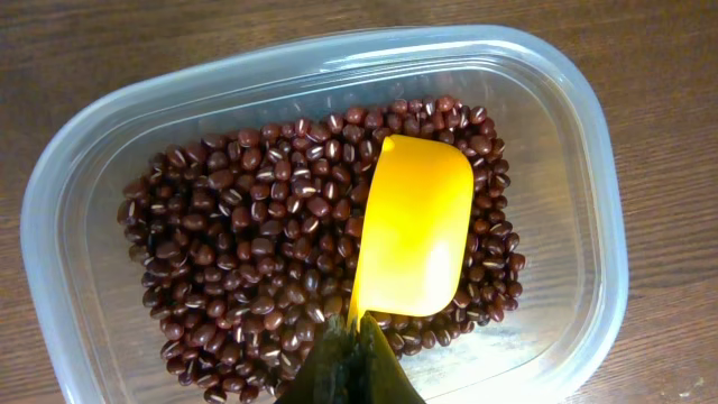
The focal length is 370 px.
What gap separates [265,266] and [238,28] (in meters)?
0.109

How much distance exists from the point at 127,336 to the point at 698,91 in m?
0.316

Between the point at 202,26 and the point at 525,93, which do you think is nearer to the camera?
the point at 202,26

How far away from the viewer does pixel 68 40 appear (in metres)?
0.152

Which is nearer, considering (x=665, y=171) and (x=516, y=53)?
(x=516, y=53)

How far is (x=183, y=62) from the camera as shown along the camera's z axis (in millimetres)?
159

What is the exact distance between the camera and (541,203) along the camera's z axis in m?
0.187

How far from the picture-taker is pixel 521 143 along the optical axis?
0.183 m

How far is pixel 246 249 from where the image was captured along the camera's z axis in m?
0.119

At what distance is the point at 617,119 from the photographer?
191mm

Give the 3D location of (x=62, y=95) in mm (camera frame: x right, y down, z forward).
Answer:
(-124, -45, 152)

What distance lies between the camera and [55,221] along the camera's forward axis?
0.087 m

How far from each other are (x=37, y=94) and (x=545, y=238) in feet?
0.799

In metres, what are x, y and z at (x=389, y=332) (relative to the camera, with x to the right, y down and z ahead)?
(0.012, 0.047, 0.131)

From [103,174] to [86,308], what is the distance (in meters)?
0.059

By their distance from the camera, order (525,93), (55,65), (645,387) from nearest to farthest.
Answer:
(55,65), (525,93), (645,387)

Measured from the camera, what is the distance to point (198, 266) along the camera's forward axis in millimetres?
119
